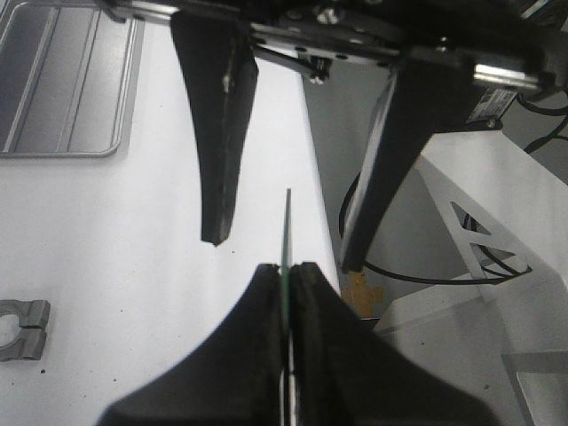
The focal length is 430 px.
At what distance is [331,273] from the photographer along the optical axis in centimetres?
35.7

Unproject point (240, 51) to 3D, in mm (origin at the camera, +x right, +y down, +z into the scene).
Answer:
(-14, -43, 133)

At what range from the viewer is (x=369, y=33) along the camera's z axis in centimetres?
13.3

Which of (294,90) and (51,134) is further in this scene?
(294,90)

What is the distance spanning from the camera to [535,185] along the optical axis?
446 millimetres

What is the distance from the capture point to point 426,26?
12.6 centimetres

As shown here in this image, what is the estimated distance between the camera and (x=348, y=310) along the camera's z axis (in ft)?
0.31

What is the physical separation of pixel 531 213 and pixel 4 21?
591mm

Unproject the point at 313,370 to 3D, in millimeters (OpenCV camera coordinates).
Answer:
(5, 33, 81)

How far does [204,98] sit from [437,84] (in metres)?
0.07

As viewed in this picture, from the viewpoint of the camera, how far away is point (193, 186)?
0.39 m

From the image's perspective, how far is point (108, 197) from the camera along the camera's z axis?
14.78 inches

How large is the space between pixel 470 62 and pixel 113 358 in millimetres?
290

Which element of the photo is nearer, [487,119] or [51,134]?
[51,134]

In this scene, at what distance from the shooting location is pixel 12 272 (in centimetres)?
33.1

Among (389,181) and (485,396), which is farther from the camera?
(485,396)

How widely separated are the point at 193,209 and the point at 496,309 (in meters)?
0.43

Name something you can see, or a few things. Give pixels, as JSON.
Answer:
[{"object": "board", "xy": [287, 225]}]
